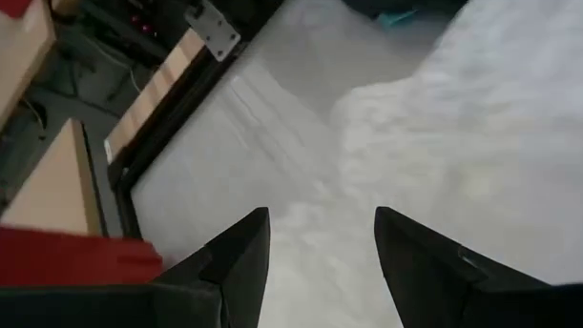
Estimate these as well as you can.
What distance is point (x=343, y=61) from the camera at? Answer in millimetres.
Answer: It's 368 millimetres away.
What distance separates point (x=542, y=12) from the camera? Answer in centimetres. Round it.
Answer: 26 centimetres, roughly.
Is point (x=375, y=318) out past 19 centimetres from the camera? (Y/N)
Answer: Y
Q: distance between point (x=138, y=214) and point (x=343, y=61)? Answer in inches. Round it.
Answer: Roughly 16 inches in a straight line.
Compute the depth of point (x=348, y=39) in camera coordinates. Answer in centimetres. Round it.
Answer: The camera is 37 centimetres from point (x=348, y=39).
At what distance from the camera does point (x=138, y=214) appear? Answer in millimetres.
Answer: 510 millimetres.
